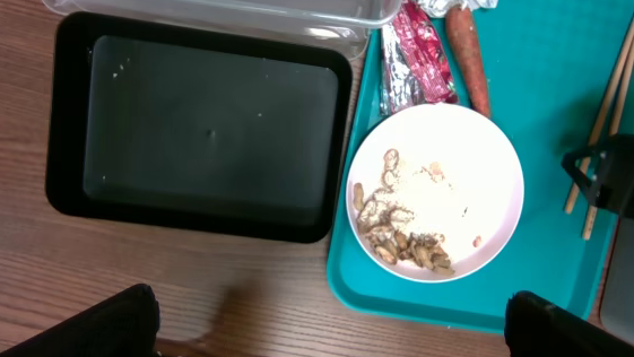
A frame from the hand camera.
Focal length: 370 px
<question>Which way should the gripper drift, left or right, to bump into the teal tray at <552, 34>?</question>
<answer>right</answer>
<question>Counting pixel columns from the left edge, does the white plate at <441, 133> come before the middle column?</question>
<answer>no</answer>
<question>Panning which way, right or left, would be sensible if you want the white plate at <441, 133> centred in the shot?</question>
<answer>right</answer>
